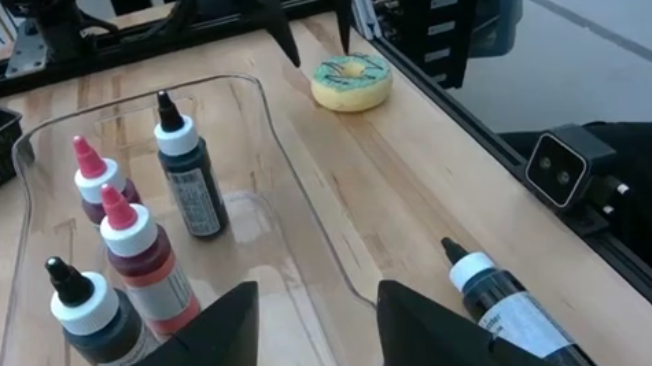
- How wide should I open the fingers to get around the donut located at (352,82)?
- around 8.1 centimeters
- The donut located at (352,82) and the dark bottle located at (107,333): distance?
- around 33.1 centimeters
- Which is at a greater distance from the camera, the donut located at (352,82) or the dark bottle located at (107,333)?
- the donut
